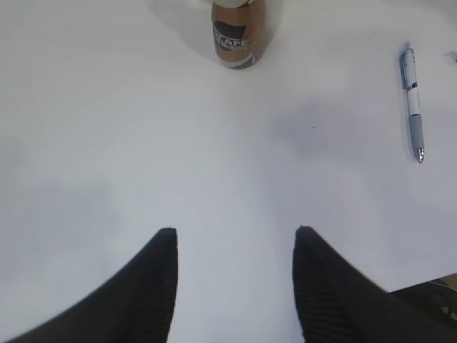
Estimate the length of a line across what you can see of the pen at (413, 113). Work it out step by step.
True size ≈ 14.5 cm
Endpoints: (405, 46), (420, 163)
Apparent size = √((420 − 405)² + (163 − 46)²) = 118 px
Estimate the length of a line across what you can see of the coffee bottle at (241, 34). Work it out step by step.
True size ≈ 5.4 cm
Endpoints: (213, 34), (263, 34)
Apparent size = 263 − 213 = 50 px
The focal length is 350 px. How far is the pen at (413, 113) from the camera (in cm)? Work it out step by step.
Distance from the camera = focal length × true size ÷ apparent size = 350 × 14.5 ÷ 118 = 43.0 cm
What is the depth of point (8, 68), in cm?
44.0
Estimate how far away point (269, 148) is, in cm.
40.8
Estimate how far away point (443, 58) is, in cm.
42.8
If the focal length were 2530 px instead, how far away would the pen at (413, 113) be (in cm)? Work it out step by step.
Distance from the camera = focal length × true size ÷ apparent size = 2530 × 14.5 ÷ 118 = 310.9 cm
